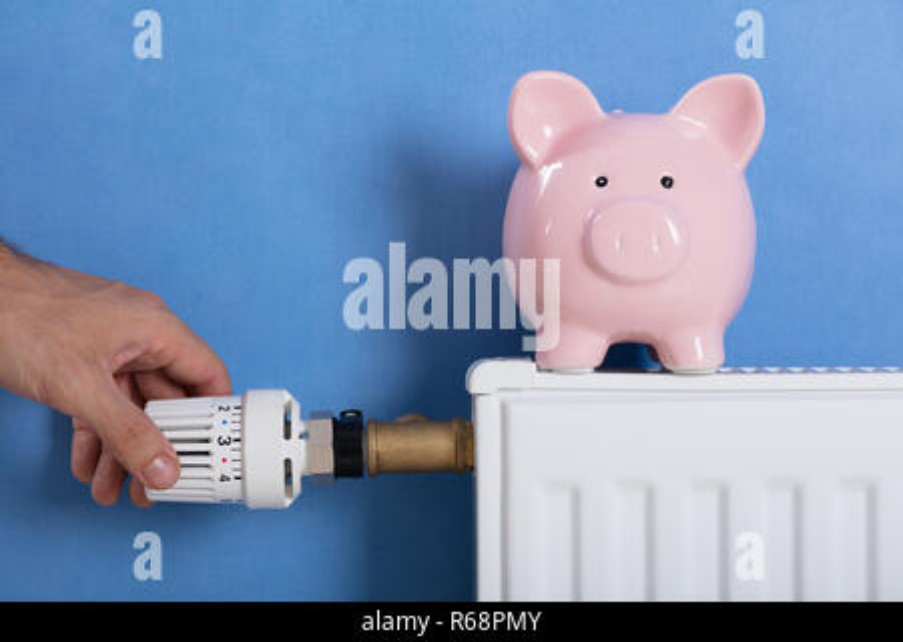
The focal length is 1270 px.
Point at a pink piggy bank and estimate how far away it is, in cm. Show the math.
Pixel: (633, 217)
Edge pixels: (629, 338), (633, 117)
Size in the image = sqrt((633 - 629)^2 + (338 - 117)^2) = 221 px
True size: about 9.9 cm
Depth = focal length * true size / size in the image = 1270 * 9.9 / 221 = 56.9 cm
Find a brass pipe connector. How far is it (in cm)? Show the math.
Pixel: (420, 446)
Edge pixels: (368, 446), (472, 446)
Size in the image = 472 - 368 = 104 px
True size: about 5.0 cm
Depth = focal length * true size / size in the image = 1270 * 5.0 / 104 = 61.1 cm
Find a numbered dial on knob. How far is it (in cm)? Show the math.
Pixel: (233, 448)
Edge pixels: (163, 434), (304, 454)
Size in the image = sqrt((304 - 163)^2 + (454 - 434)^2) = 142 px
True size: about 6.5 cm
Depth = focal length * true size / size in the image = 1270 * 6.5 / 142 = 58.1 cm
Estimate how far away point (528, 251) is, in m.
0.574
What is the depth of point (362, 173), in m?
0.680
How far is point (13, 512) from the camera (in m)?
0.685
